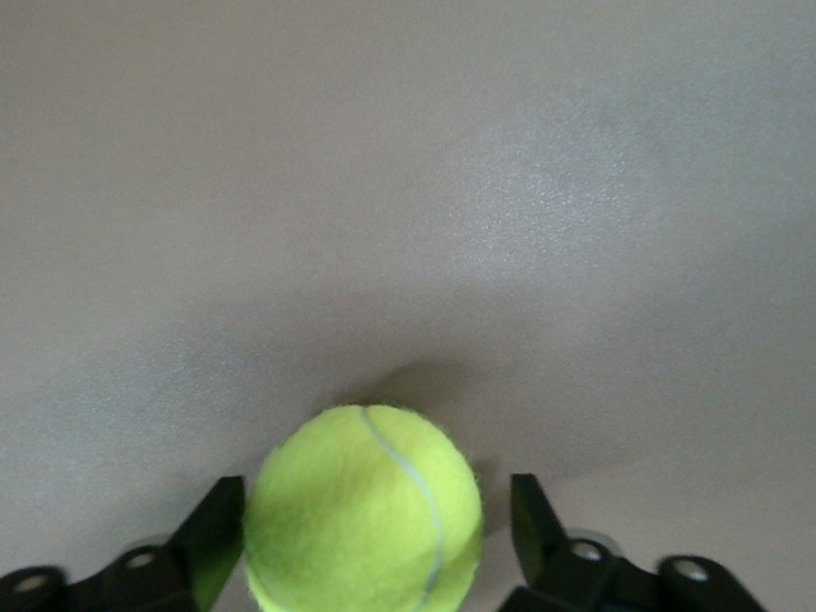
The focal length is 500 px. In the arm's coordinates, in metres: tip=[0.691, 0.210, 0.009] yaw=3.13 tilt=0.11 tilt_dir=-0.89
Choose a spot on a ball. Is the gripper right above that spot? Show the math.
Ball: pixel (364, 509)
Spot straight below the gripper: (378, 487)
Error right in the picture ≈ 0.002 m
Error up in the picture ≈ 0.012 m (as if seen from straight overhead; perspective puts the point's pixel below the landing spot)
Picture right, in the arm's axes = (cos(yaw), sin(yaw)) = (cos(3.13), sin(3.13)) = (-1.000, 0.012)
Picture up, in the arm's axes = (-sin(yaw), cos(yaw)) = (-0.012, -1.000)
Move = error right × picture right + error up × picture up = 0.002 × (-1.000, 0.012) + 0.012 × (-0.012, -1.000) = (-0.002, -0.012) m
New position = tip + move = (0.691, 0.210) + (-0.002, -0.012) = (0.689, 0.198) m
Distance to move = √((-0.002)² + (-0.012)²) = 0.012 m
Lined up (within 0.02 m)? 0.012 < 0.02, so yes
